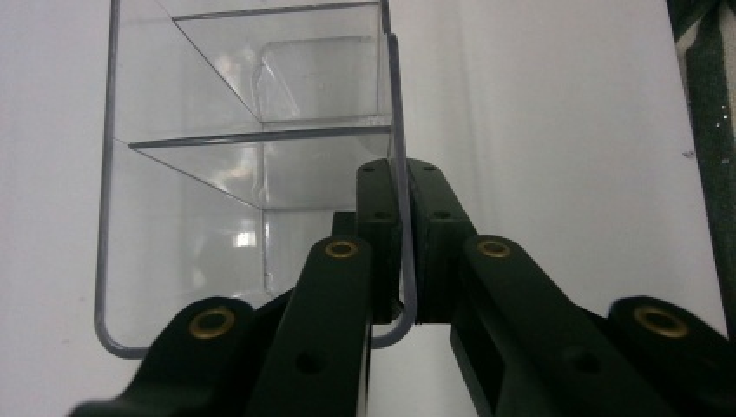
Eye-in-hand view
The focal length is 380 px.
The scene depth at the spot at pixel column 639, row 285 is 169 mm.
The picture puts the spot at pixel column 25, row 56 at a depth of 197 mm.
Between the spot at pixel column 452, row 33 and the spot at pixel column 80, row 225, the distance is 207 mm.
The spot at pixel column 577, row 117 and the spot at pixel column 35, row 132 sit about 271 mm from each other.
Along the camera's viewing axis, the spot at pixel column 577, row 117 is 180 mm out.
